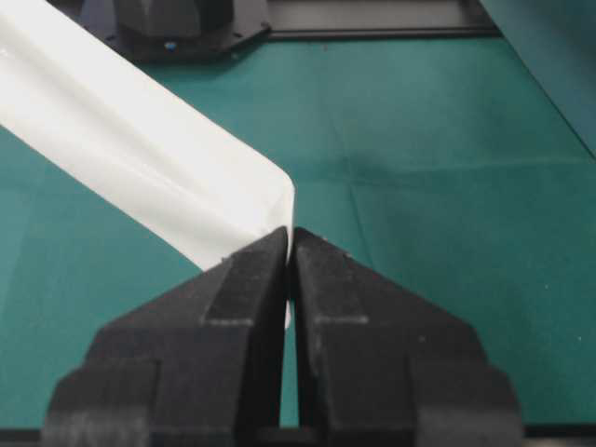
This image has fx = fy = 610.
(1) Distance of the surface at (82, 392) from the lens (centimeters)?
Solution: 7.6 cm.
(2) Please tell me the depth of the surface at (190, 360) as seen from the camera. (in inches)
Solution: 3.1 in.
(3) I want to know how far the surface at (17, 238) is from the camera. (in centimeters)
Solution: 31.4 cm.
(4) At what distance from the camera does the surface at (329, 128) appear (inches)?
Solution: 15.9 in.
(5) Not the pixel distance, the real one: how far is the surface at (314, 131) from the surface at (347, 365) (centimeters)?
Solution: 33.5 cm.
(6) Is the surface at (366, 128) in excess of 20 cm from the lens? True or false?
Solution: True.
